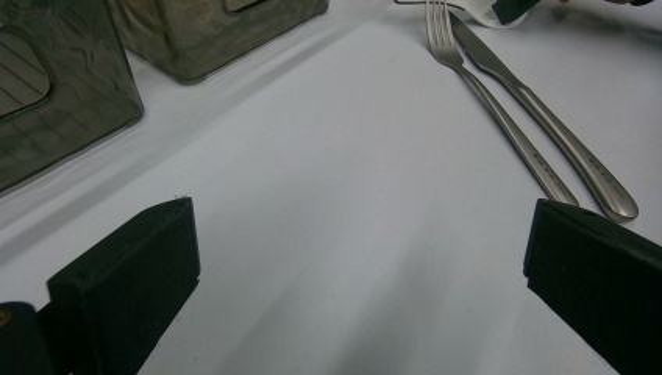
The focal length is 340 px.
Comparing how far the fork @ 500,117 and point 367,261 are from the camera, the nearer is point 367,261.
Looking at point 647,222 and point 259,32, the camera sits closer to point 647,222.
Between point 366,108 and point 550,30, the nearer to the camera turns out to be point 366,108.
From the viewpoint of this photo, point 77,133 is 15.6 cm away.
Point 359,155 lies at roughly 18.4 cm from the camera.
